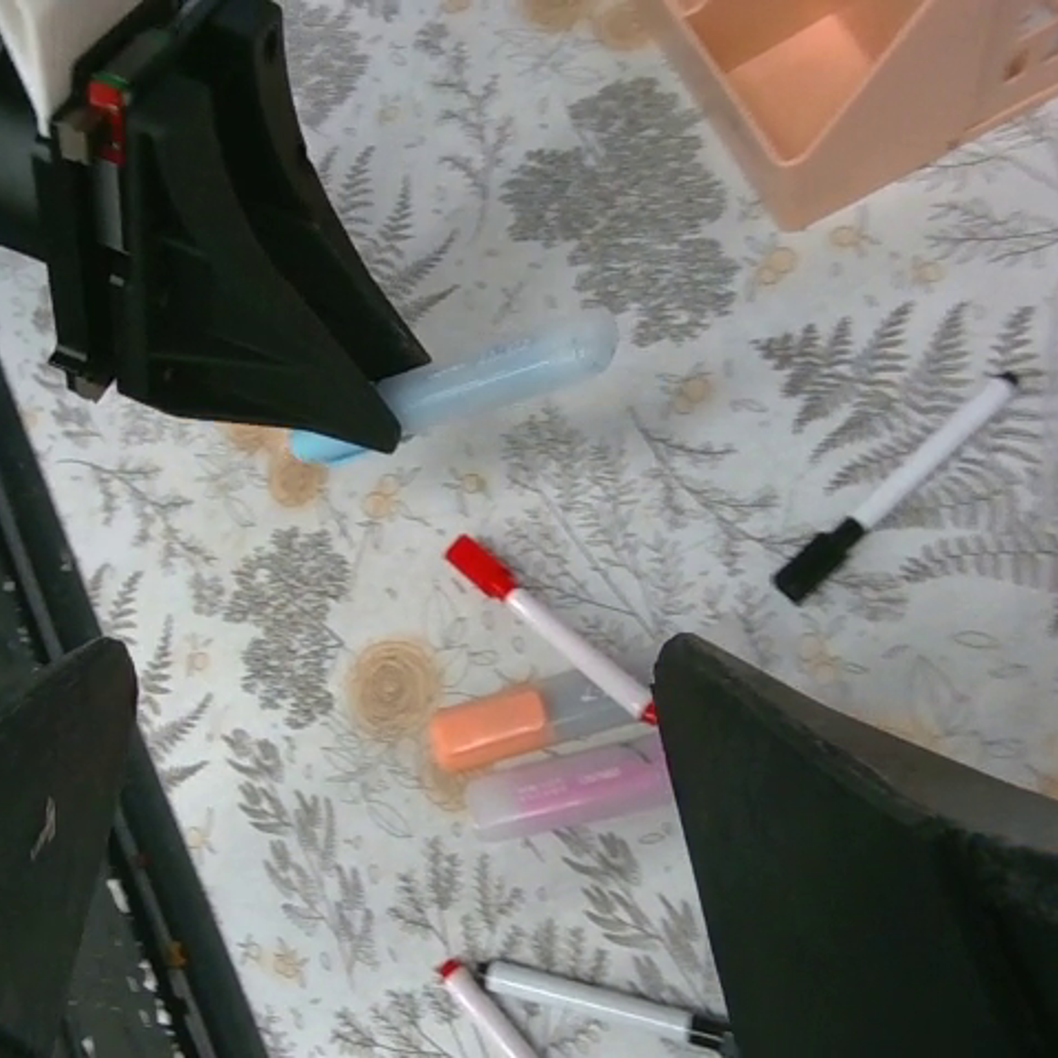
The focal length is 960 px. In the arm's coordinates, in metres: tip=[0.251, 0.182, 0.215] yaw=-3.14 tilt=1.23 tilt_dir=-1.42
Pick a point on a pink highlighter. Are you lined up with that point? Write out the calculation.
Pink highlighter: pixel (600, 783)
Where the gripper would land if lowered vertically: (621, 768)
Error right in the image ~ -0.007 m
Error up in the image ~ -0.005 m
Image right, in the arm's axes = (cos(yaw), sin(yaw)) = (cos(-3.14), sin(-3.14)) = (-1.000, -0.002)
Image up, in the arm's axes = (-sin(yaw), cos(yaw)) = (0.002, -1.000)
Move = error right * image right + error up * image up = -0.007 * (-1.000, -0.002) + (-0.005) * (0.002, -1.000) = (0.007, 0.005) m
Target = tip + move = (0.251, 0.182) + (0.007, 0.005) = (0.258, 0.187) m
Distance to move = sqrt(0.007**2 + 0.005**2) = 0.009 m
Lined up (within 0.02 m)? 0.009 < 0.02, so yes
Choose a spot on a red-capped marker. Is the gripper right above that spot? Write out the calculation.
Red-capped marker: pixel (470, 556)
Where the gripper would land if lowered vertically: (621, 768)
Error right in the image ~ -0.051 m
Error up in the image ~ 0.081 m
Image right, in the arm's axes = (cos(yaw), sin(yaw)) = (cos(-3.14), sin(-3.14)) = (-1.000, -0.002)
Image up, in the arm's axes = (-sin(yaw), cos(yaw)) = (0.002, -1.000)
Move = error right * image right + error up * image up = -0.051 * (-1.000, -0.002) + 0.081 * (0.002, -1.000) = (0.051, -0.081) m
Target = tip + move = (0.251, 0.182) + (0.051, -0.081) = (0.302, 0.101) m
Distance to move = sqrt(0.051**2 + (-0.081)**2) = 0.096 m
Lined up (within 0.02 m)? 0.096 >= 0.02, so no
